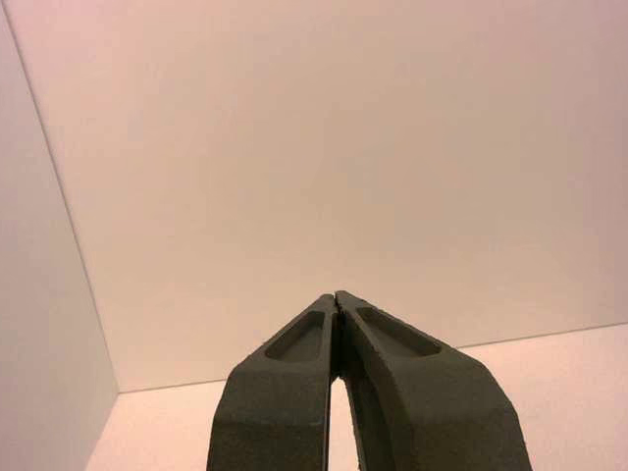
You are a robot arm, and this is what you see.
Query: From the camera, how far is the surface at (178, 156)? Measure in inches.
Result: 21.3in.
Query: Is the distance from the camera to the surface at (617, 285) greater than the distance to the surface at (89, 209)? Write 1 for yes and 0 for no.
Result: 1
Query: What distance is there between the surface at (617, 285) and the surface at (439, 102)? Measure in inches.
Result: 16.8in.
